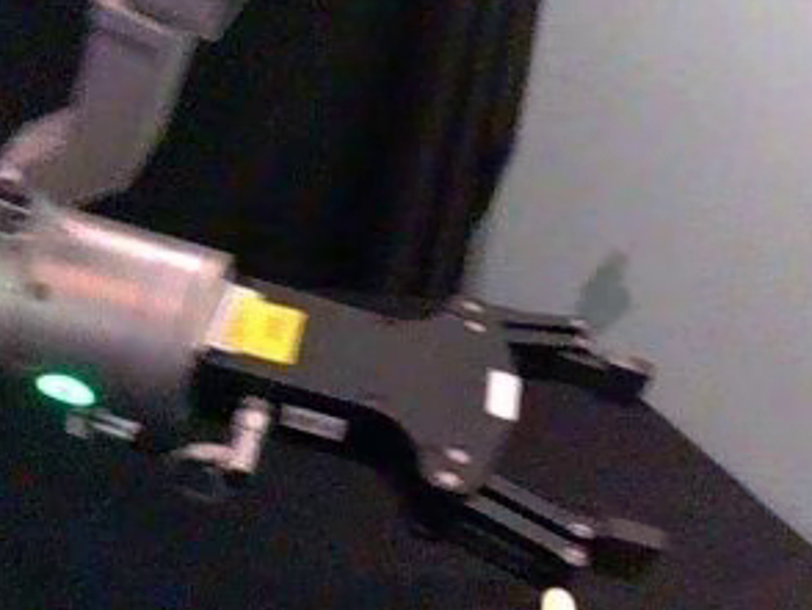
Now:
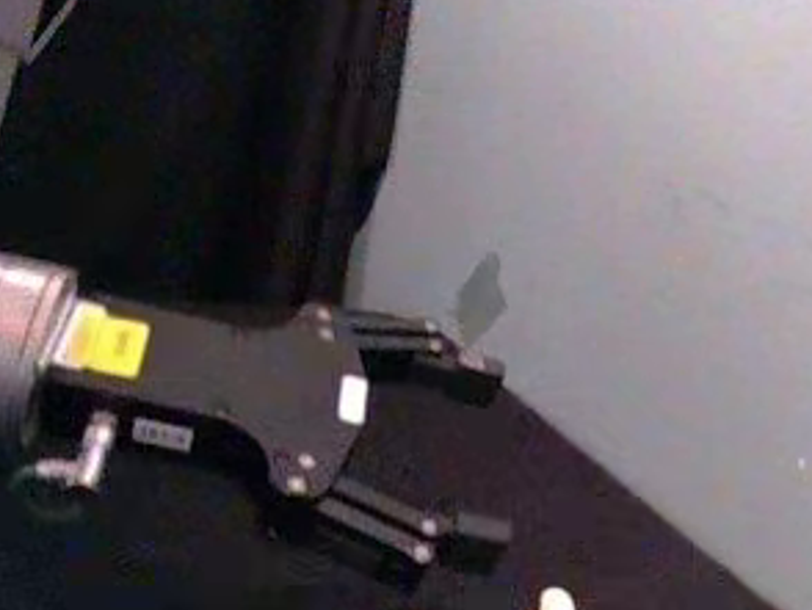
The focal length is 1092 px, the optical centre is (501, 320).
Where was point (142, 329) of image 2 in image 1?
[296, 316]
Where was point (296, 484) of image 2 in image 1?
[448, 479]
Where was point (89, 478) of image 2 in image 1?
[242, 463]
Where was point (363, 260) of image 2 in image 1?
[483, 251]
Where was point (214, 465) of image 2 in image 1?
[364, 455]
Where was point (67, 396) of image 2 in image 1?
[221, 379]
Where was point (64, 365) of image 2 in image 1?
[221, 349]
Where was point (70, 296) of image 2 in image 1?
[227, 281]
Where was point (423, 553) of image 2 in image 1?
[575, 555]
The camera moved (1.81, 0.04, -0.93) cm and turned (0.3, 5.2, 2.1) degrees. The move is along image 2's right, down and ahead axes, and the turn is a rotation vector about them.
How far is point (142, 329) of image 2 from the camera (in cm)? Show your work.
In image 1: (296, 316)
Lens distortion: small
With the camera's turn undone = (296, 316) rotated by (-0.3, -5.2, -2.1) degrees = (191, 331)
Shift in x = 191 - 142 = 49 px
Pixels from centre = 191 - 501 = -310 px
Depth = (focal length · move right - pixels from centre · move ahead) / shift = (1092 · 1.81 - (-310) · (-0.93)) / 49 = (1976.52 - 288.3) / 49 = 1688.22 / 49 = 34.5 cm
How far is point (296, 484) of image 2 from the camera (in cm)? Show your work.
In image 1: (448, 479)
Lens distortion: small
With the camera's turn undone = (448, 479) rotated by (-0.3, -5.2, -2.1) degrees = (354, 490)
Shift in x = 354 - 296 = 58 px
Pixels from centre = 354 - 501 = -147 px
Depth = (focal length · move right - pixels from centre · move ahead) / shift = (1092 · 1.81 - (-147) · (-0.93)) / 58 = (1976.52 - 136.71) / 58 = 1839.81 / 58 = 31.7 cm
